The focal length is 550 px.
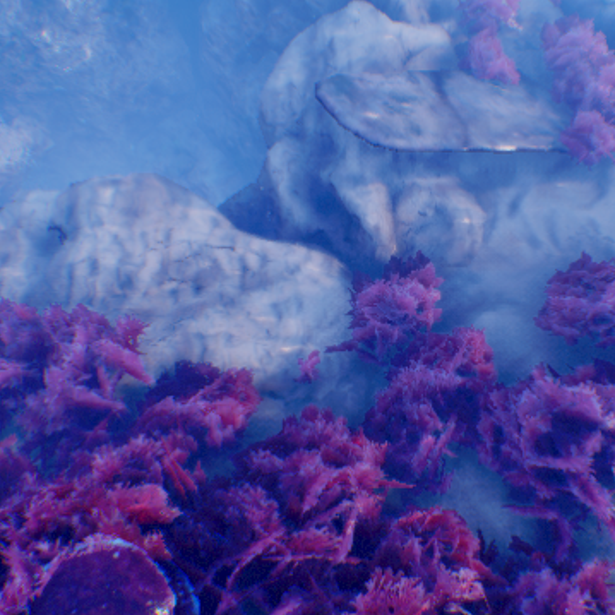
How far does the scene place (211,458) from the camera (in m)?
5.67

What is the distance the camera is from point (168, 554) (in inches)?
168

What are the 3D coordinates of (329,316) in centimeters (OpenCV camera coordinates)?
(34, 11, 720)

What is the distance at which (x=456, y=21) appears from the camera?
9.64m

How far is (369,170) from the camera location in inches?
330

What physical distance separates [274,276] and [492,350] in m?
3.15

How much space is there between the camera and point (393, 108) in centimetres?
744

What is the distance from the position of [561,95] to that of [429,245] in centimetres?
363

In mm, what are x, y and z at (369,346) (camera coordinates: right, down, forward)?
(811, 491, 6823)

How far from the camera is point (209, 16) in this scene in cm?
1300

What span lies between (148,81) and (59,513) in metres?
12.5

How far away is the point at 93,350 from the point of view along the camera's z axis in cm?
625

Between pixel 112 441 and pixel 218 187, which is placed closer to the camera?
pixel 112 441

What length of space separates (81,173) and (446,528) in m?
14.4

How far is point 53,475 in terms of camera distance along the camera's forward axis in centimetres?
519

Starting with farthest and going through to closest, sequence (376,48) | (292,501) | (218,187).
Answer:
(218,187)
(376,48)
(292,501)

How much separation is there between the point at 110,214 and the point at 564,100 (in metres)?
7.37

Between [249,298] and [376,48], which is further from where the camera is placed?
[376,48]

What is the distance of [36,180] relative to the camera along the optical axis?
15389 mm

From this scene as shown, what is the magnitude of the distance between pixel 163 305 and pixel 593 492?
18.3ft

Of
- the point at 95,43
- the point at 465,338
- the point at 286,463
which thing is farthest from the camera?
the point at 95,43

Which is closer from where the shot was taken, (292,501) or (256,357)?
(292,501)

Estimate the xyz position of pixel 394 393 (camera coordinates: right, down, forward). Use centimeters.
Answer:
(98, 93, 587)
